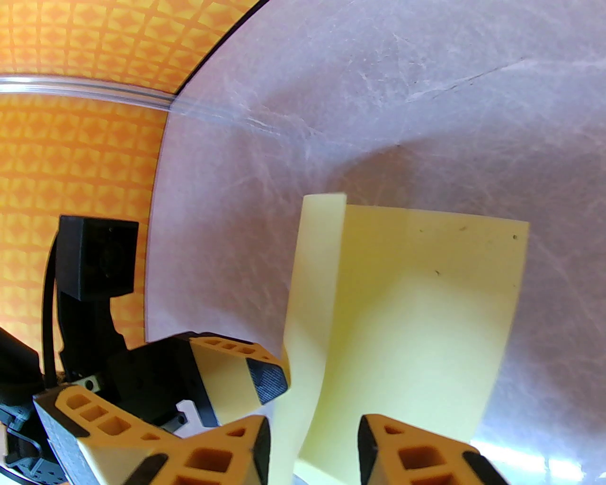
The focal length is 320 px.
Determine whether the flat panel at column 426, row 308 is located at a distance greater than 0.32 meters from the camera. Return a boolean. false
